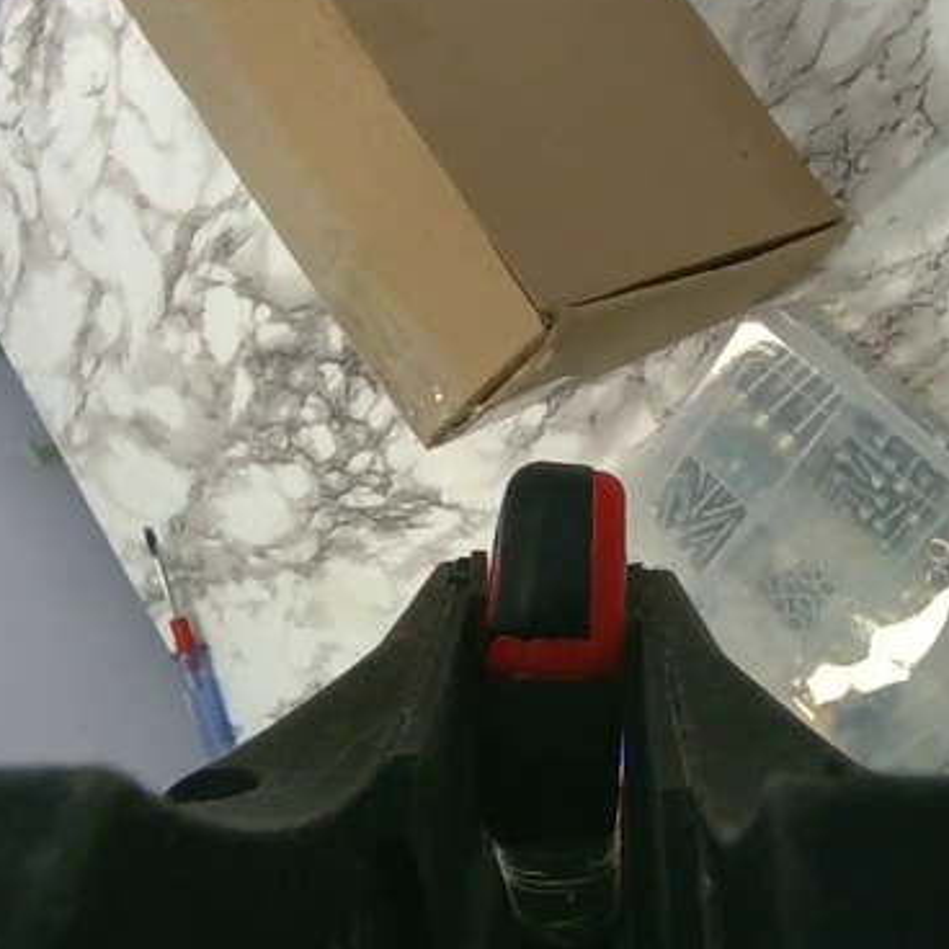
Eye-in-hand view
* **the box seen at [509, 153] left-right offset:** Left 2.0cm
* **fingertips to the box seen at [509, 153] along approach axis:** 15.0cm
